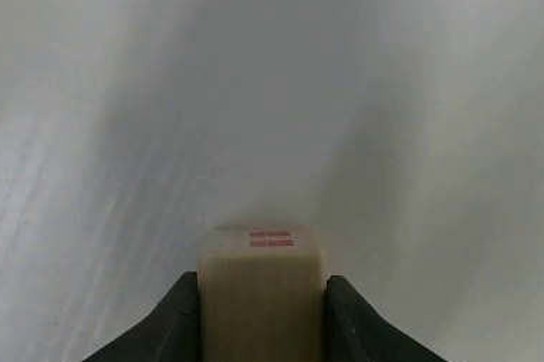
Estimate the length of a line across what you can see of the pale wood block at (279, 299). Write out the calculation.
Real size ~ 2.7 cm
Endpoints: (203, 301), (322, 298)
Size in the image = sqrt((322 - 203)**2 + (301 - 298)**2) = 119 px
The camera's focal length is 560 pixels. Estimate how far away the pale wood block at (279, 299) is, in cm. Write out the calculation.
Depth = focal length * real size / size in the image = 560 * 2.7 / 119 = 12.7 cm
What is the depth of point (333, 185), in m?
0.154
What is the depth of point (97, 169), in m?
0.152
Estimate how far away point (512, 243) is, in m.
0.158
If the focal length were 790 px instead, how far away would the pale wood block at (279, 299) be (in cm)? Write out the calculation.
Depth = focal length * real size / size in the image = 790 * 2.7 / 119 = 17.9 cm
